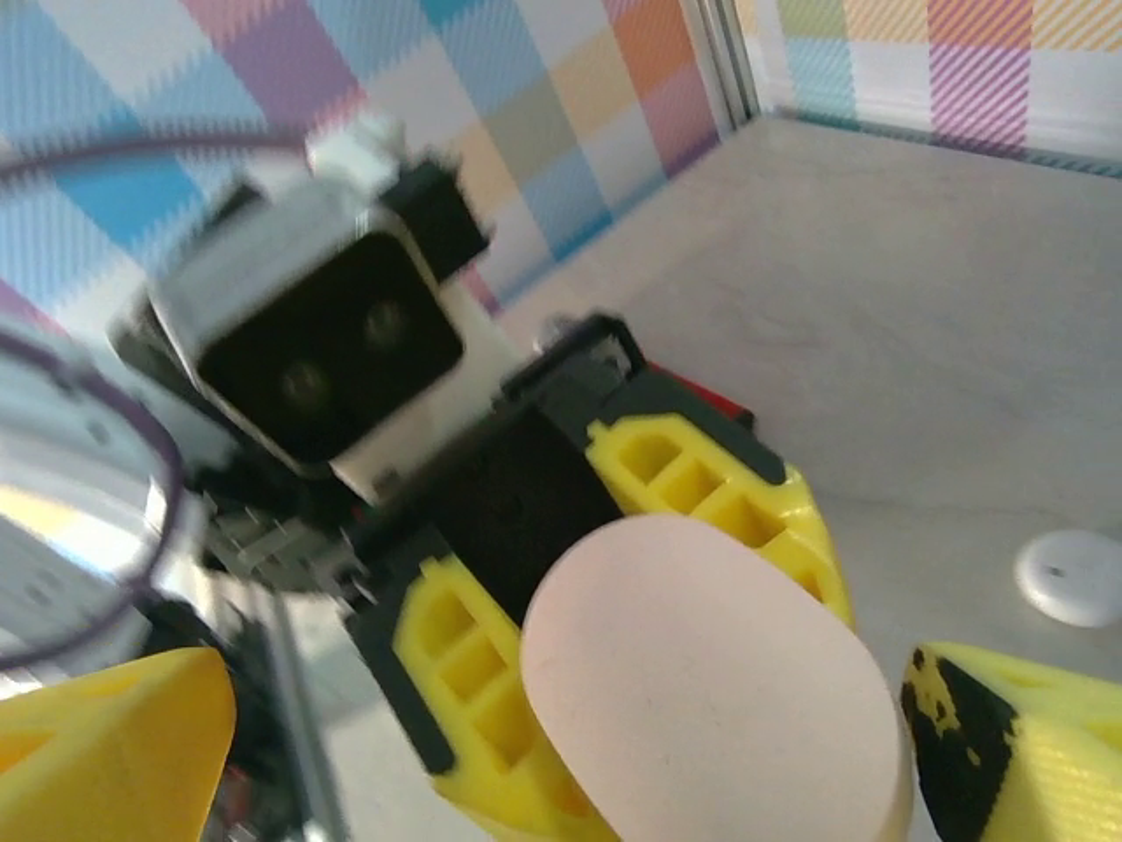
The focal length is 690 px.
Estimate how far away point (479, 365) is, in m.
0.167
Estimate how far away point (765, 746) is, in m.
0.082
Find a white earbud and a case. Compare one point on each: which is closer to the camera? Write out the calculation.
White earbud: at (1073, 576), depth: about 33.0 cm
Case: at (710, 693), depth: about 8.8 cm
Depths: 8.8 < 33.0
Closer to the camera: case
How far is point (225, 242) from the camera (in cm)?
11.5
